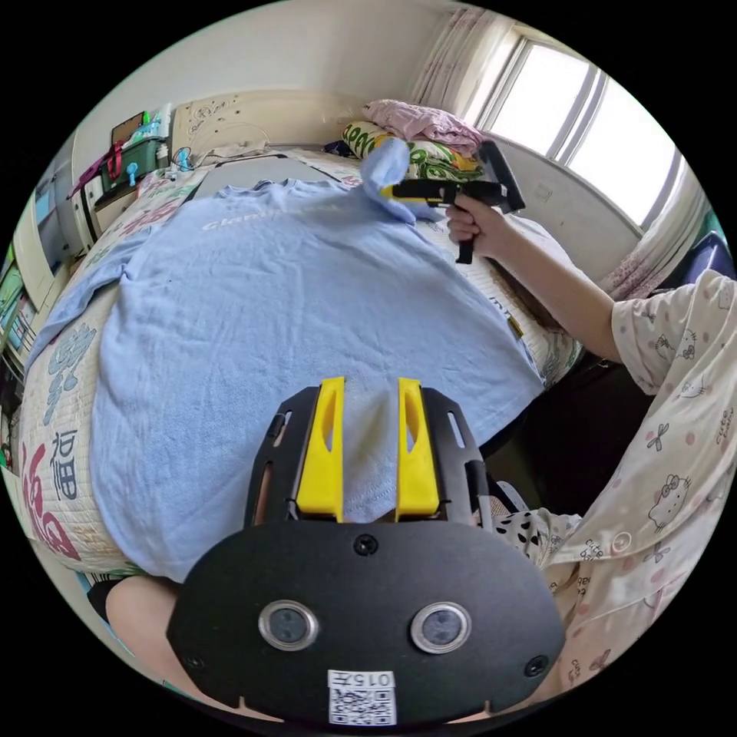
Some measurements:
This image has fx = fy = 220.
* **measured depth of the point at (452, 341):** 33.9 cm
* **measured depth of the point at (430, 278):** 41.7 cm
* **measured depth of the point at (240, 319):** 26.2 cm
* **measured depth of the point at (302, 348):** 26.5 cm
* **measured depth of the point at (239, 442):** 19.2 cm
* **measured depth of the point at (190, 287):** 26.5 cm
